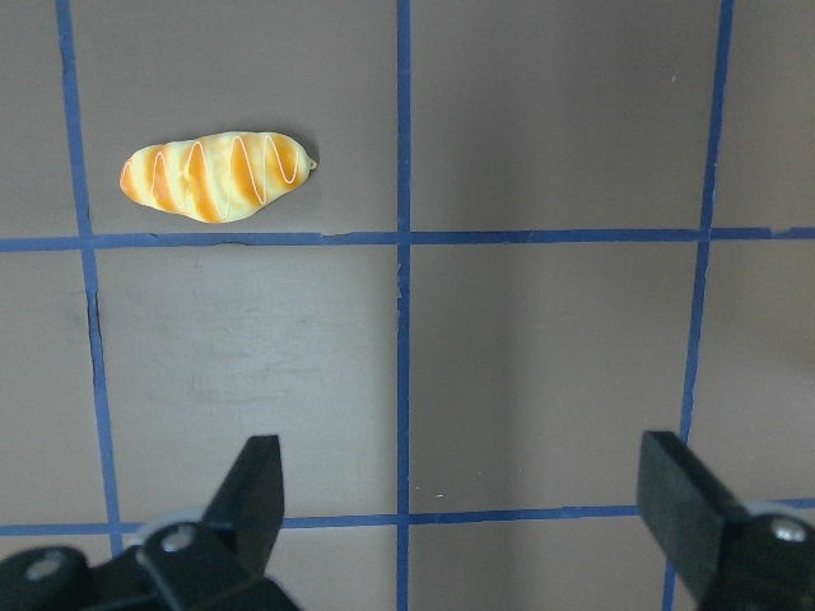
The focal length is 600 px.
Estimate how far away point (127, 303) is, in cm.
46.0
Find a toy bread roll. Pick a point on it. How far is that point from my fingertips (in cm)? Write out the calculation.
Where the fingertips would meet: pixel (460, 447), depth ~ 15.9 cm
Toy bread roll: pixel (222, 177), depth ~ 41.0 cm
Forward = object depth - fingertip depth = 41.0 - 15.9 = 25.1 cm
Right of the fingertips ~ -14.6 cm
Down from the fingertips ~ -12.5 cm
Straight-line distance = sqrt(forward**2 + right**2 + down**2) = sqrt(25.1**2 + (-14.6)**2 + (-12.5)**2) = 31.6 cm
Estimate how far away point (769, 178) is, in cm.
46.6
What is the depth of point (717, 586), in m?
0.084
